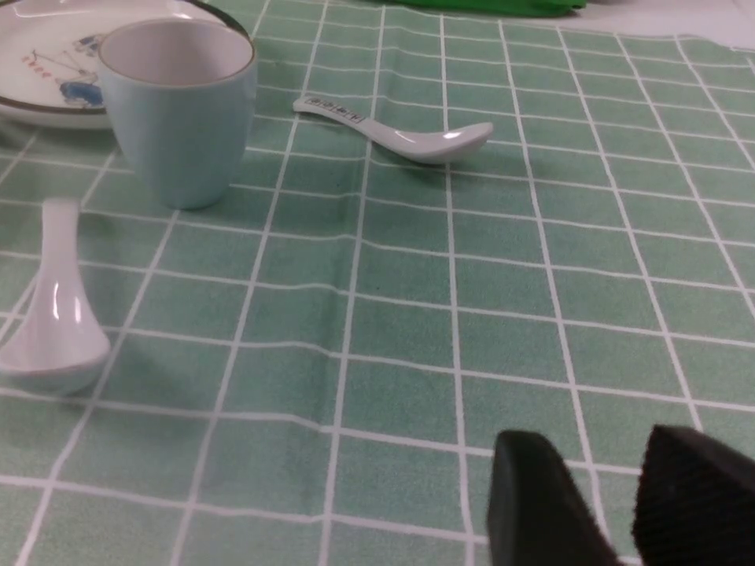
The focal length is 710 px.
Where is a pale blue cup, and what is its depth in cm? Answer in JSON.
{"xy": [178, 64], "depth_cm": 36.4}
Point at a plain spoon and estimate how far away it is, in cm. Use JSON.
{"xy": [443, 146], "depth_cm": 41.0}
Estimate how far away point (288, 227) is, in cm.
37.5
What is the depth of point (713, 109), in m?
0.514
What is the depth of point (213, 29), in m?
0.360
